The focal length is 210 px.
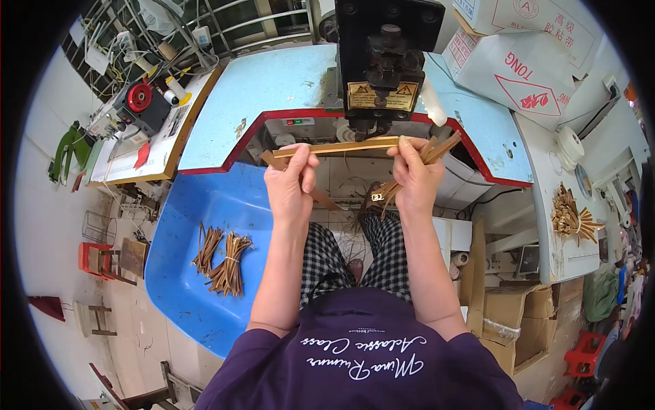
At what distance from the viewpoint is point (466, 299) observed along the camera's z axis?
738 millimetres

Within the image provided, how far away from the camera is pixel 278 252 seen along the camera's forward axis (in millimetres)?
293

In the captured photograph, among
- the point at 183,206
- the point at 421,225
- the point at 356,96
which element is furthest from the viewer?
the point at 183,206

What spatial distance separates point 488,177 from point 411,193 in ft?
1.014

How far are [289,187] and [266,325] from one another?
0.235m

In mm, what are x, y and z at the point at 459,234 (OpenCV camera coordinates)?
(542, 106, 802)

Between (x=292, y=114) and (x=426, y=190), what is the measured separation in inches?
16.27

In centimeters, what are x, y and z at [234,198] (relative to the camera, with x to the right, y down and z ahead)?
(-38.0, -4.2, 71.6)

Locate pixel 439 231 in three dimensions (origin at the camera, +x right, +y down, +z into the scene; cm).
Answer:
(43.0, 8.8, 79.0)

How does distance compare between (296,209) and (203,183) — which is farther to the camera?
(203,183)

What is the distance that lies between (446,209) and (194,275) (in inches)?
50.29

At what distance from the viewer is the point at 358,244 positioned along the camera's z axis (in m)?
1.085

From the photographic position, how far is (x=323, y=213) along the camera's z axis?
1175mm

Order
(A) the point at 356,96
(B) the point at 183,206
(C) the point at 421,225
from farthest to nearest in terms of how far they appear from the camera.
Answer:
(B) the point at 183,206 → (C) the point at 421,225 → (A) the point at 356,96

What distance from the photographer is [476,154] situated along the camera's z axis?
1.368 feet

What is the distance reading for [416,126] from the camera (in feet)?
3.716

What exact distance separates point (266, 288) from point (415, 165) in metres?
0.285

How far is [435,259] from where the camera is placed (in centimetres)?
27.9

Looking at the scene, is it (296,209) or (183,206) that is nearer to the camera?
(296,209)

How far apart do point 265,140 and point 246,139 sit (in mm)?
412

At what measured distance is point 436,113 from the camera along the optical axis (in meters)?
0.158

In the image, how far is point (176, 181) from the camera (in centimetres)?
60.1
